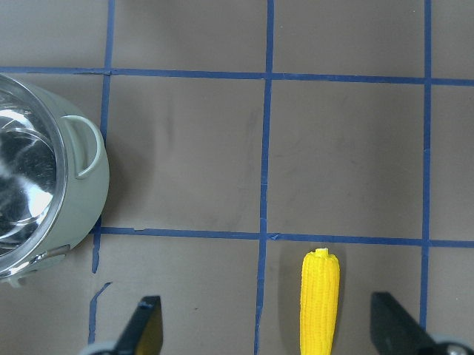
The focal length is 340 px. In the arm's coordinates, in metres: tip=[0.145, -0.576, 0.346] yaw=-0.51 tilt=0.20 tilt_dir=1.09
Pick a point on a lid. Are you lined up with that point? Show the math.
Lid: pixel (30, 138)
Going straight down, the gripper lands at: (251, 240)
Gap right in the picture ≈ -0.294 m
Gap up in the picture ≈ 0.145 m
Picture right, in the arm's axes = (cos(yaw), sin(yaw)) = (cos(-0.51), sin(-0.51)) = (0.873, -0.488)
Picture up, in the arm's axes = (-sin(yaw), cos(yaw)) = (0.488, 0.873)
Move = gap right · picture right + gap up · picture up = -0.294 · (0.873, -0.488) + 0.145 · (0.488, 0.873) = (-0.186, 0.270) m
New position = tip + move = (0.145, -0.576) + (-0.186, 0.270) = (-0.041, -0.306) m
Length of the move = √((-0.186)² + 0.270²) = 0.328 m
Lined up (within 0.02 m)? 0.328 ≥ 0.02, so no
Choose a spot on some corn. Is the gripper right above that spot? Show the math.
Corn: pixel (320, 274)
Going straight down, the gripper lands at: (251, 240)
Gap right in the picture ≈ 0.090 m
Gap up in the picture ≈ -0.042 m
Picture right, in the arm's axes = (cos(yaw), sin(yaw)) = (cos(-0.51), sin(-0.51)) = (0.873, -0.488)
Picture up, in the arm's axes = (-sin(yaw), cos(yaw)) = (0.488, 0.873)
Move = gap right · picture right + gap up · picture up = 0.090 · (0.873, -0.488) + (-0.042) · (0.488, 0.873) = (0.058, -0.081) m
New position = tip + move = (0.145, -0.576) + (0.058, -0.081) = (0.203, -0.657) m
Length of the move = √(0.058² + (-0.081)²) = 0.100 m
Lined up (within 0.02 m)? 0.100 ≥ 0.02, so no
